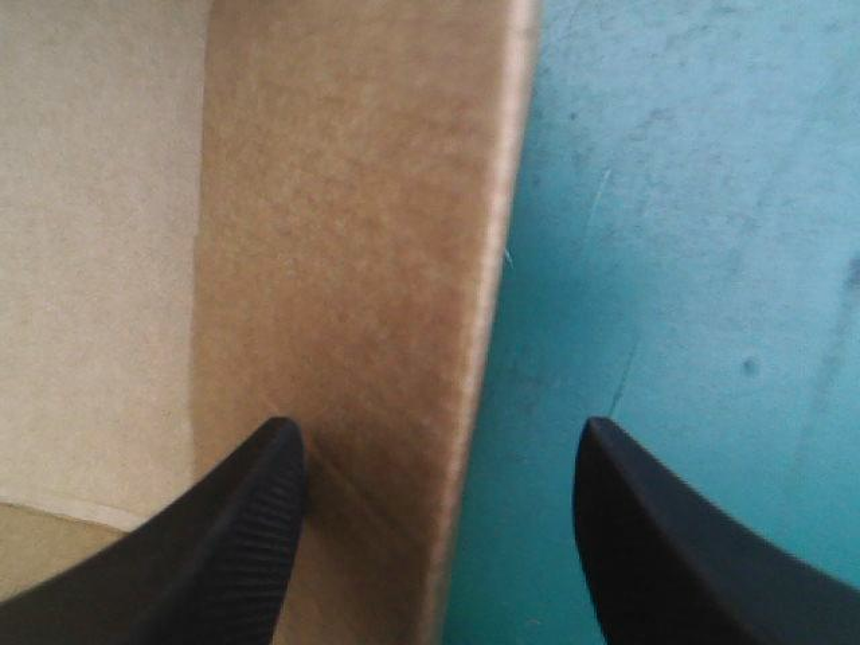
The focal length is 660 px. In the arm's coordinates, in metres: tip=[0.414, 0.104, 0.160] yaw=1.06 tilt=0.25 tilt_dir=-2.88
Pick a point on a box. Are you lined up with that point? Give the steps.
Box: at (156, 114)
Where the gripper would land: (436, 466)
Offset right in the image ≈ -0.101 m
Offset up in the image ≈ 0.067 m
Image right, in the arm's axes = (cos(yaw), sin(yaw)) = (cos(1.06), sin(1.06)) = (0.489, 0.872)
Image up, in the arm's axes = (-sin(yaw), cos(yaw)) = (-0.872, 0.489)
Move = offset right × image right + offset up × image up = -0.101 × (0.489, 0.872) + 0.067 × (-0.872, 0.489) = (-0.108, -0.055) m
Goal = tip + move = (0.414, 0.104) + (-0.108, -0.055) = (0.306, 0.049) m
Distance to move = √((-0.108)² + (-0.055)²) = 0.121 m
Lined up (within 0.02 m)? 0.121 ≥ 0.02, so no
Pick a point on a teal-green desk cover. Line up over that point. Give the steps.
Teal-green desk cover: at (679, 301)
Where the gripper would land: (436, 466)
Offset right in the image ≈ 0.056 m
Offset up in the image ≈ 0.018 m
Image right, in the arm's axes = (cos(yaw), sin(yaw)) = (cos(1.06), sin(1.06)) = (0.489, 0.872)
Image up, in the arm's axes = (-sin(yaw), cos(yaw)) = (-0.872, 0.489)
Move = offset right × image right + offset up × image up = 0.056 × (0.489, 0.872) + 0.018 × (-0.872, 0.489) = (0.012, 0.058) m
Goal = tip + move = (0.414, 0.104) + (0.012, 0.058) = (0.426, 0.162) m
Distance to move = √(0.012² + 0.058²) = 0.059 m
Already lined up (within 0.02 m)? 0.059 ≥ 0.02, so no
